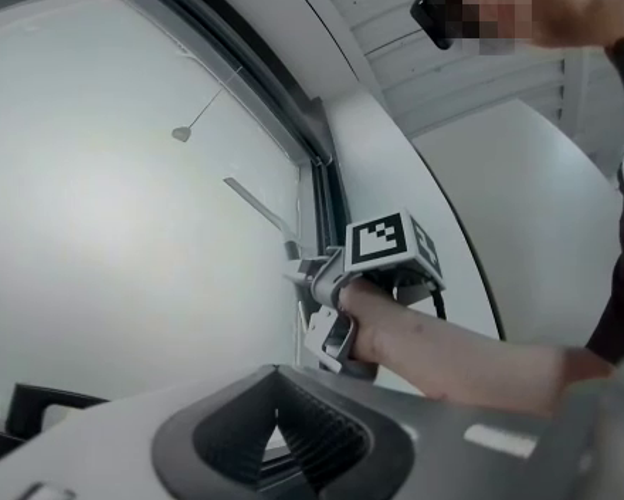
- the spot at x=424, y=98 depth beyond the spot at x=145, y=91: 113 centimetres
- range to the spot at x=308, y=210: 58 centimetres
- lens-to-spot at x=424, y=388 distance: 15 centimetres
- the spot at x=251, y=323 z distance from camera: 31 centimetres
